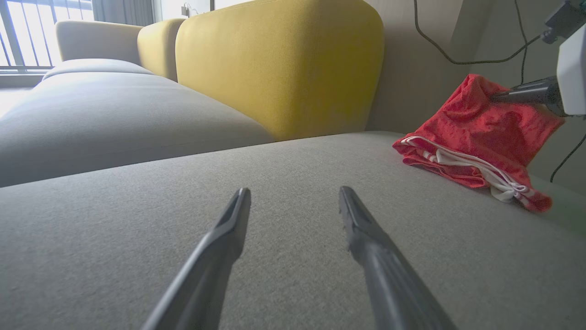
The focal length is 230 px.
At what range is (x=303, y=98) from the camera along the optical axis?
55.2 cm

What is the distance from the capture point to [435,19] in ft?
1.76

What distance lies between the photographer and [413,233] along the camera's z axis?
0.622 ft

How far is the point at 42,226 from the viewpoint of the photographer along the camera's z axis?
15.4cm

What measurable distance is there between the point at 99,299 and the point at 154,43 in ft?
5.66

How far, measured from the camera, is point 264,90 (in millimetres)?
621

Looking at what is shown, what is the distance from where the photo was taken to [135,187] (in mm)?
215

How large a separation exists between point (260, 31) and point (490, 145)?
0.58 m

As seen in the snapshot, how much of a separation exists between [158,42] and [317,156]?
152.8 centimetres

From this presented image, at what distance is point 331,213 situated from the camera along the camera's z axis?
203 mm

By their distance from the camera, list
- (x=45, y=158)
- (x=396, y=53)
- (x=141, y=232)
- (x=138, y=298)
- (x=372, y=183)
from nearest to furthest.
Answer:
(x=138, y=298) → (x=141, y=232) → (x=372, y=183) → (x=45, y=158) → (x=396, y=53)

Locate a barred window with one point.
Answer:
(27,36)

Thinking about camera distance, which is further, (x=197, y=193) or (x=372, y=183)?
(x=372, y=183)

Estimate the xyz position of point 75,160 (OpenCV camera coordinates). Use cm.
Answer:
(-34.6, 0.3, 34.6)

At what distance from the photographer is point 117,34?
1840mm

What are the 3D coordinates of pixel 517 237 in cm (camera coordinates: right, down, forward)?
(21.8, 7.6, 20.4)

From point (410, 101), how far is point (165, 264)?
0.67m

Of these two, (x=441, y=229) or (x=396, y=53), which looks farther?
(x=396, y=53)

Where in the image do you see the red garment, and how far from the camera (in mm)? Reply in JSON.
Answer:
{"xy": [476, 133], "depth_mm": 281}
